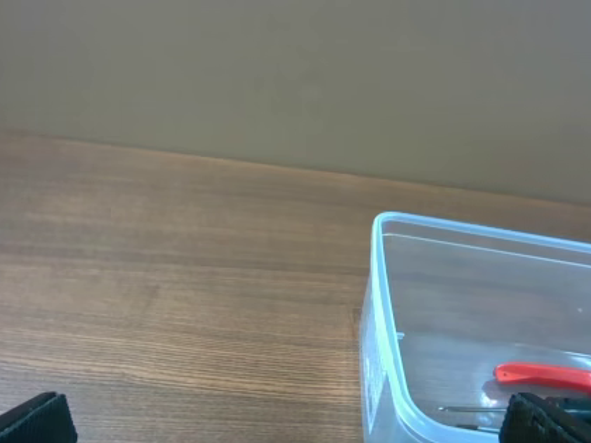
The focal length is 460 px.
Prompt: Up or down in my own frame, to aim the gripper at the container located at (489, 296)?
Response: Down

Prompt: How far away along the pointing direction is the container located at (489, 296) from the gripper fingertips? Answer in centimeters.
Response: About 22.8 centimeters

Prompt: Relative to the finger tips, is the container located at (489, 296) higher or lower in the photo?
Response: Higher

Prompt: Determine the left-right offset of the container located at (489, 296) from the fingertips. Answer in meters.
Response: 0.151 meters to the right

